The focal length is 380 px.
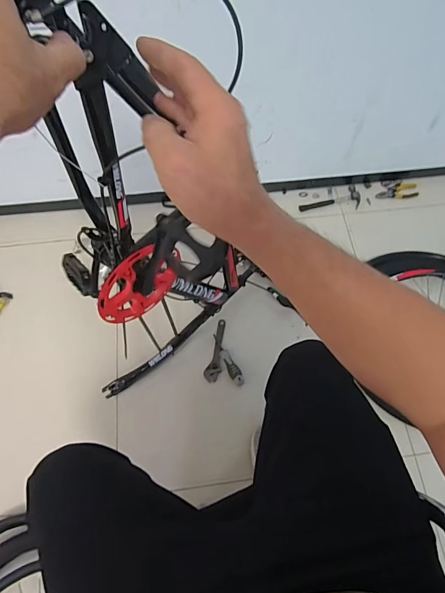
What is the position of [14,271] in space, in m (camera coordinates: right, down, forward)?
(-0.651, -0.078, 1.214)

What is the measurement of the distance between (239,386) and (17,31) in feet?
3.232

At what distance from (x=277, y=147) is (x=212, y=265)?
0.846m

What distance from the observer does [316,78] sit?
3.420 ft

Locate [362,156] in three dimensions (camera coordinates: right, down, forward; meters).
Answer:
(0.480, -0.476, 1.259)

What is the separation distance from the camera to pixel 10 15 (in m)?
0.234

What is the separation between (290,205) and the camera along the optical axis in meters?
1.316

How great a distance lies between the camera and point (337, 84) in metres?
1.062

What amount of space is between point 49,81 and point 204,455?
99.5cm

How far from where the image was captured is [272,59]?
0.986 metres

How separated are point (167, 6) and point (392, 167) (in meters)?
0.904

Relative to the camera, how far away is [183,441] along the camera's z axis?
106.7 cm

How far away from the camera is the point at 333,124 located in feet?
3.809

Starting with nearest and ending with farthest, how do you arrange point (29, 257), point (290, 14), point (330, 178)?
point (290, 14), point (29, 257), point (330, 178)

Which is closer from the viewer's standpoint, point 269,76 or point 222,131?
point 222,131

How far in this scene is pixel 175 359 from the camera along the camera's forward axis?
1.135 meters

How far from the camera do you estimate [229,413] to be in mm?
1092

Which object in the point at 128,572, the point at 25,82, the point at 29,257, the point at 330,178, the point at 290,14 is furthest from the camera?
the point at 330,178

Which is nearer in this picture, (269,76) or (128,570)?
(128,570)

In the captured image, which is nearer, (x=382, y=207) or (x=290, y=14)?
(x=290, y=14)

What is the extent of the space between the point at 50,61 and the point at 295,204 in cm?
114.2

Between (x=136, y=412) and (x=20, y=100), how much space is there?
0.964m

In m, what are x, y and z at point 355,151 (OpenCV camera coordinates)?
(0.447, -0.486, 1.235)
